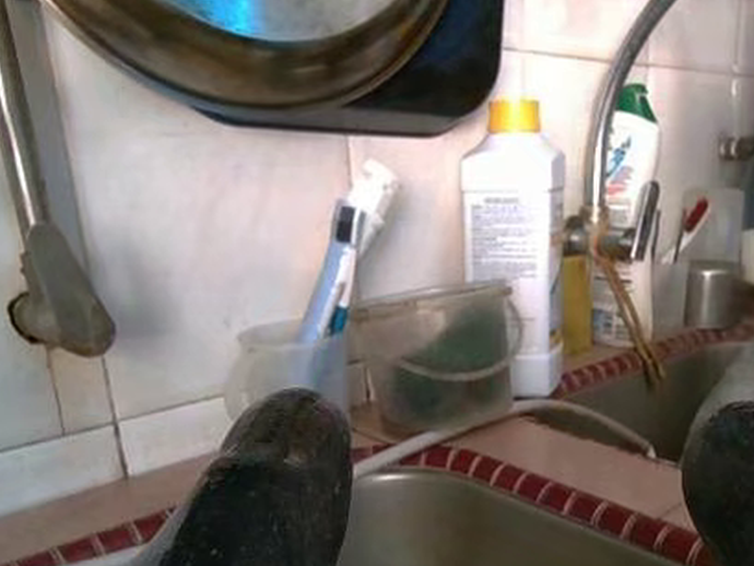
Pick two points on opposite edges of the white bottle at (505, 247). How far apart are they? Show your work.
True span ≈ 7.4 cm
Opposite edges: (465, 247), (561, 247)
Apparent span = 561 - 465 = 96 px
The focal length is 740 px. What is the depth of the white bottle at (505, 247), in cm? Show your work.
Depth = focal length * true span / apparent span = 740 * 7.4 / 96 = 57.0 cm
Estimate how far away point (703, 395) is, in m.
0.799
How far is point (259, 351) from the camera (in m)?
0.466
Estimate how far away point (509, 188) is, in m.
0.552
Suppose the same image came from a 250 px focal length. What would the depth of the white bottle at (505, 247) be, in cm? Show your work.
Depth = focal length * true span / apparent span = 250 * 7.4 / 96 = 19.3 cm
